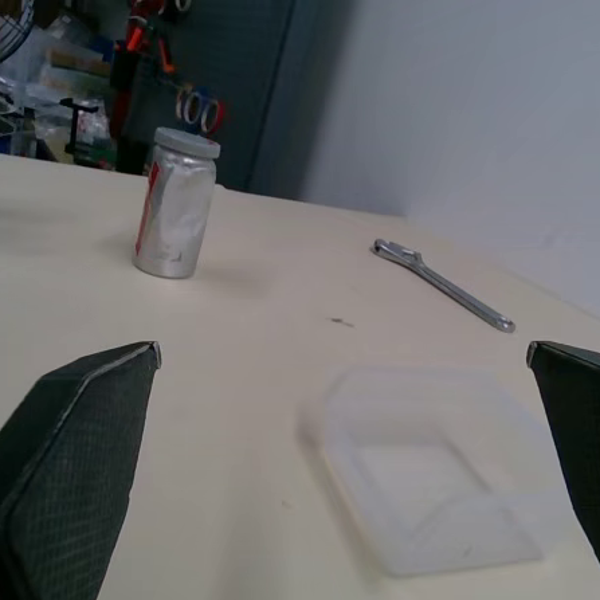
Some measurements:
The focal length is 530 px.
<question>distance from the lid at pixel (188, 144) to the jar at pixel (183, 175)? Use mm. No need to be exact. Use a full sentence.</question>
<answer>The jar at pixel (183, 175) lies at a distance from the lid at pixel (188, 144) of about 23 mm.</answer>
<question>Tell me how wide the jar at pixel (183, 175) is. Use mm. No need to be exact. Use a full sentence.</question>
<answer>A gripper closing on the jar at pixel (183, 175) needs an opening of about 49 mm.</answer>
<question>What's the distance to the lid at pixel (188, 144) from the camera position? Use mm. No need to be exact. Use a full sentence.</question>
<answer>Seen from the camera, the lid at pixel (188, 144) lies at a depth of 394 mm.</answer>
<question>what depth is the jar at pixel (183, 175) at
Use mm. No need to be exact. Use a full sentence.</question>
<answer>The distance from the camera to the jar at pixel (183, 175) is 403 mm.</answer>
